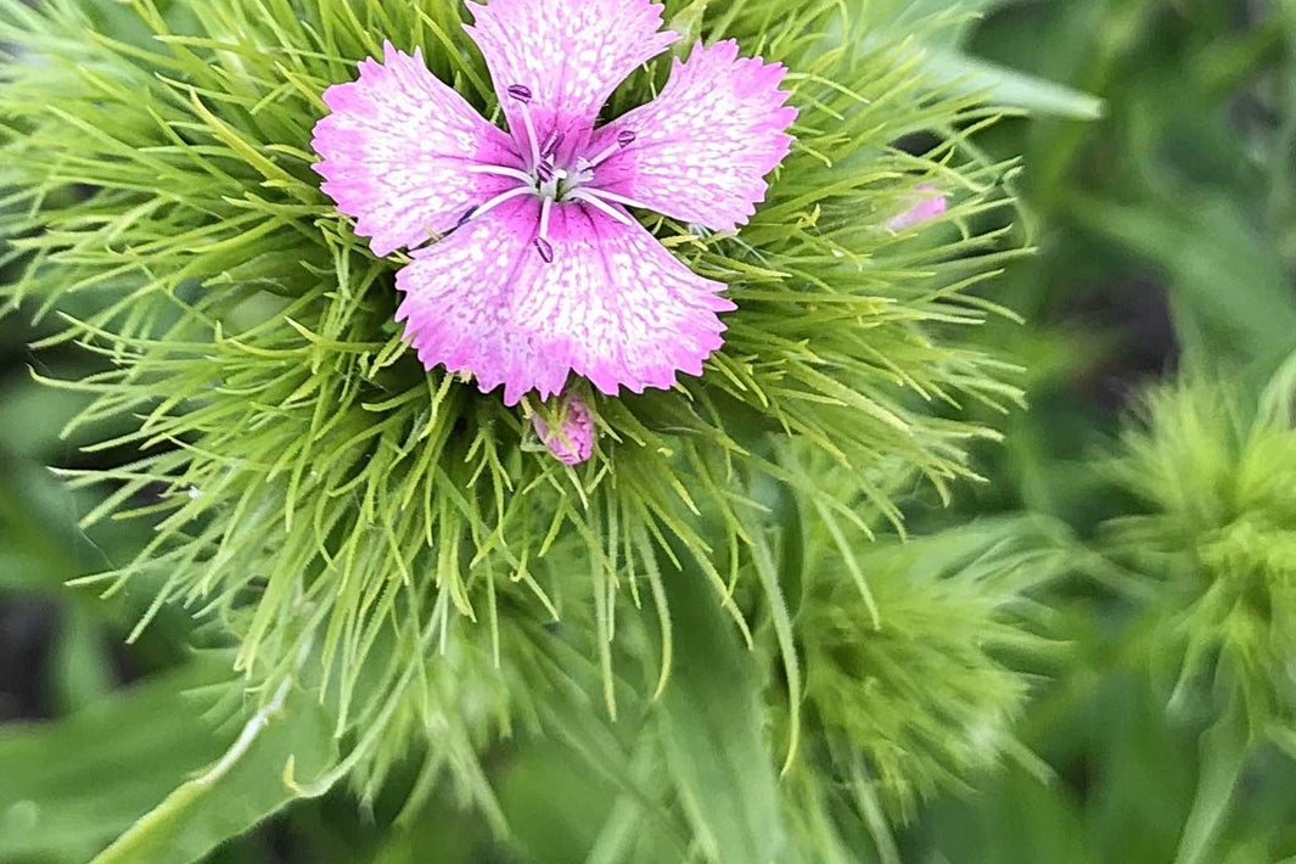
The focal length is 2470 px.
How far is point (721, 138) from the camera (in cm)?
11.5
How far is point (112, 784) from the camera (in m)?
0.15
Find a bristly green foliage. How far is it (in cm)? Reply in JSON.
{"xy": [304, 308], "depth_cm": 12.2}
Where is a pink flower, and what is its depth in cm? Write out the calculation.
Position in the image: (556, 185)
Opposite edges: (433, 368), (662, 9)
Apparent size = √((662 − 433)² + (368 − 9)²) = 426 px
True size ≈ 2.0 cm
Depth = focal length × true size ÷ apparent size = 2470 × 2.0 ÷ 426 = 11.6 cm
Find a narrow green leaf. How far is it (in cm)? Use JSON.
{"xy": [16, 783], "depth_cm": 14.8}
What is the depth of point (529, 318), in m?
0.11
